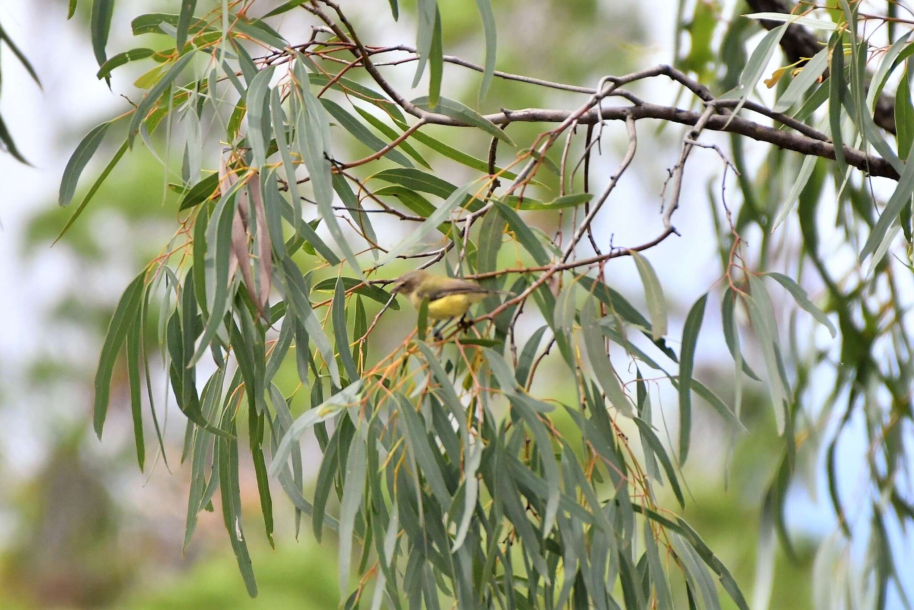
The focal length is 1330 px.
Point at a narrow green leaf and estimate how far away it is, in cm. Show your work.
Location: (318, 158)
Opposite edges: (298, 56), (360, 279)
Size in pixels = √((360 − 298)² + (279 − 56)²) = 231 px
Real size ≈ 18.0 cm
Distance = focal length × real size ÷ size in pixels = 1330 × 18.0 ÷ 231 = 103.6 cm
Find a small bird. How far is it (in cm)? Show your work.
Location: (441, 292)
Opposite edges: (394, 285), (510, 292)
Size in pixels = √((510 − 394)² + (292 − 285)²) = 116 px
Real size ≈ 9.3 cm
Distance = focal length × real size ÷ size in pixels = 1330 × 9.3 ÷ 116 = 106.6 cm
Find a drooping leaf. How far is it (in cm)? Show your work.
Location: (687, 373)
Opposite edges: (681, 463), (705, 292)
Size in pixels = √((705 − 681)² + (463 − 292)²) = 173 px
Real size ≈ 13.4 cm
Distance = focal length × real size ÷ size in pixels = 1330 × 13.4 ÷ 173 = 103.0 cm
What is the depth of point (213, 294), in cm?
100.1
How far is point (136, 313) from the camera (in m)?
1.155
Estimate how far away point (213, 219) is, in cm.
99.9
